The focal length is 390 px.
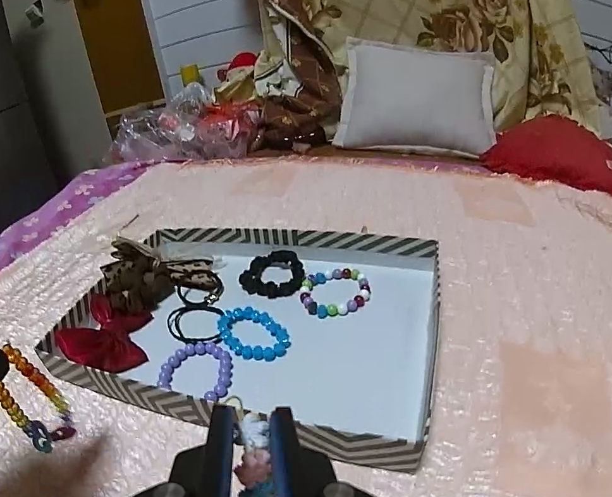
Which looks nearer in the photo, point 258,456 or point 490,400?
point 258,456

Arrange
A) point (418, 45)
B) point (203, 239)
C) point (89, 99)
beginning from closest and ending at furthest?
point (203, 239)
point (418, 45)
point (89, 99)

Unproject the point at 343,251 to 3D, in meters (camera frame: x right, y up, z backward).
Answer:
(0.039, -0.002, -0.403)

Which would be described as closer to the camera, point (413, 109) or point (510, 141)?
point (510, 141)

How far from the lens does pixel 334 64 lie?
40.16 inches

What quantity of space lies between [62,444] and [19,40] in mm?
2041

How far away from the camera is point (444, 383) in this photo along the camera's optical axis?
0.261m

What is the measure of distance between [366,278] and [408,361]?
116mm

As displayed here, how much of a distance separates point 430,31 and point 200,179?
30.70 inches

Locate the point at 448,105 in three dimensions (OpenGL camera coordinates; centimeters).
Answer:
(36.6, 37.0, -89.0)

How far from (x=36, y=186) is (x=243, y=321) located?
4.795 ft

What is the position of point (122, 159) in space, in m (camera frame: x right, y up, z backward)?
(-0.532, 0.287, -1.046)

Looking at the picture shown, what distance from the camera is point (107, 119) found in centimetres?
145.0

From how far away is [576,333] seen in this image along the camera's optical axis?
0.290m

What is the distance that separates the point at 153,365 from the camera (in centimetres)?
30.0

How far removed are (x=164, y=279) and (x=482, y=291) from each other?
32.6cm

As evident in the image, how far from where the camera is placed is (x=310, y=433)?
0.202 meters

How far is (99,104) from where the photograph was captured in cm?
143.5

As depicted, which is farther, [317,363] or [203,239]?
[203,239]

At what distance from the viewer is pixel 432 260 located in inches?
14.79

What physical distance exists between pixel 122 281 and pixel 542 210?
553 millimetres

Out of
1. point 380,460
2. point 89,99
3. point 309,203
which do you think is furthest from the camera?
point 89,99

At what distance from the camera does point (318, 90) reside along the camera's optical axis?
3.288 ft
